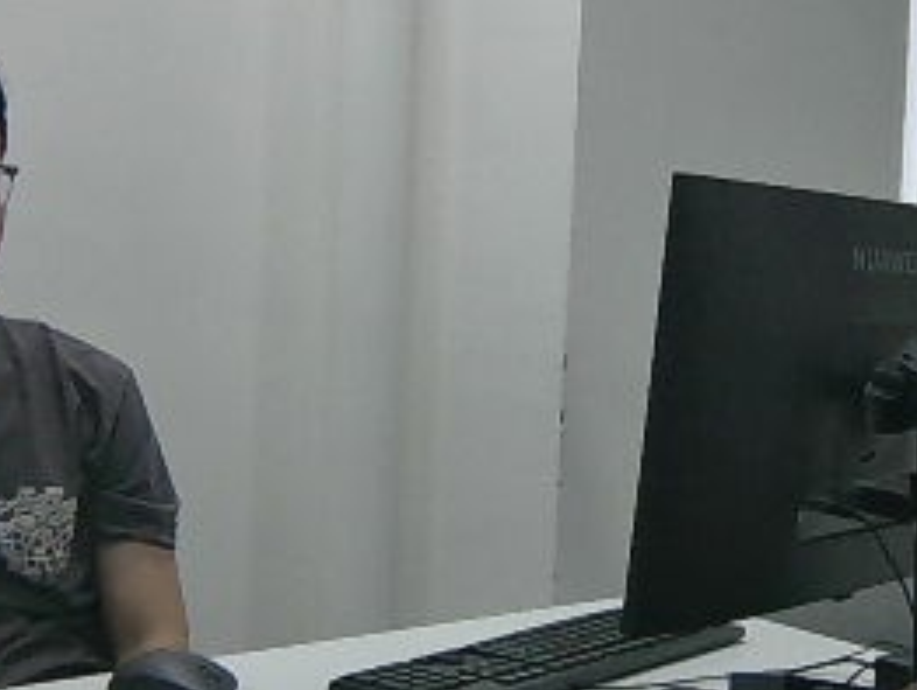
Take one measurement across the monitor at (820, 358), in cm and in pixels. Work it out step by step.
True size ≈ 31.3 cm
Edges: (792, 604), (839, 197)
Size in pixels = √((839 − 792)² + (604 − 197)²) = 410 px
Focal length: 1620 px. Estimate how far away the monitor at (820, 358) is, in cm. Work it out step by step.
Depth = focal length × true size / size in pixels = 1620 × 31.3 / 410 = 123.7 cm
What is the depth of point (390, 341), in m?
2.721
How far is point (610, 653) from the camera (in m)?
1.526
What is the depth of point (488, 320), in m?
2.618
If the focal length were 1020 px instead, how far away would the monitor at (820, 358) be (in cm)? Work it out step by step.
Depth = focal length × true size / size in pixels = 1020 × 31.3 / 410 = 77.9 cm
